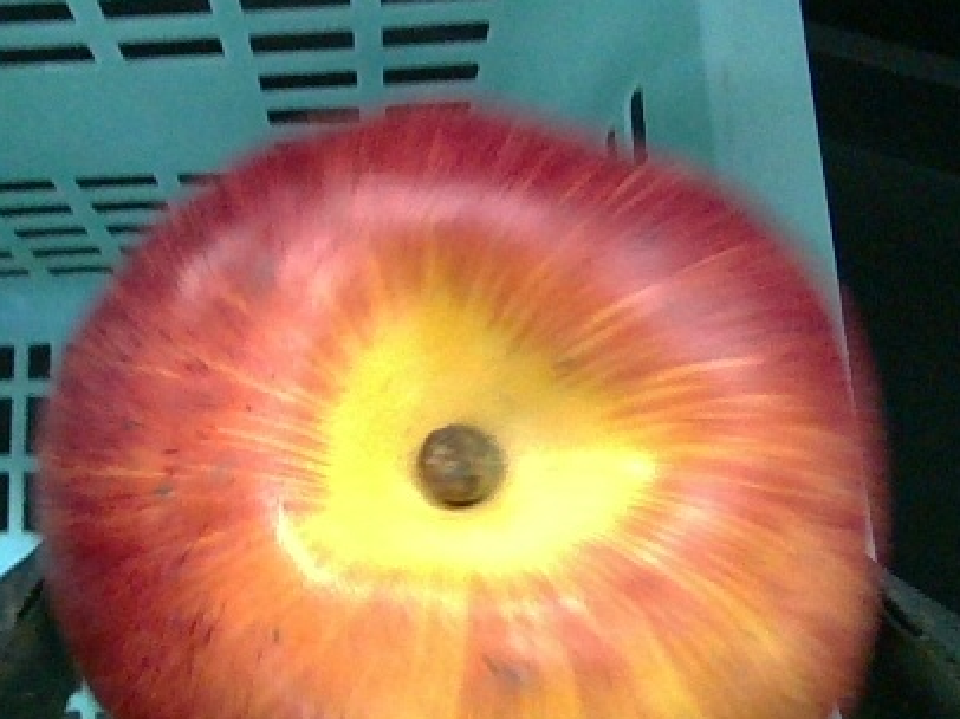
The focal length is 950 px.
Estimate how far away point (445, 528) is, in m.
0.072
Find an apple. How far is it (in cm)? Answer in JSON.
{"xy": [452, 500], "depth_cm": 7.4}
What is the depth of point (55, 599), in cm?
7.9
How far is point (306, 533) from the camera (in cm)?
7.2
